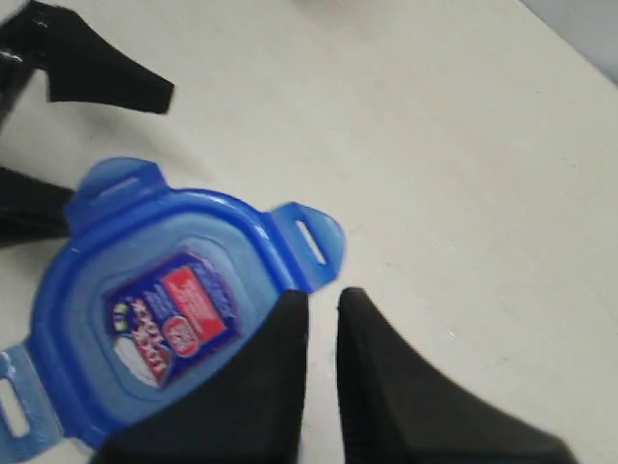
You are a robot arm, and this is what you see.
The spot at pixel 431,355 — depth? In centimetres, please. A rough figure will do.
The range from the camera to the spot at pixel 431,355 is 34 cm.
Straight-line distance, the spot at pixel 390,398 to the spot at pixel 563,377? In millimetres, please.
A straight line from the spot at pixel 390,398 to the spot at pixel 563,377 would be 343 mm long.
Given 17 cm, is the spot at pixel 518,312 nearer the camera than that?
no
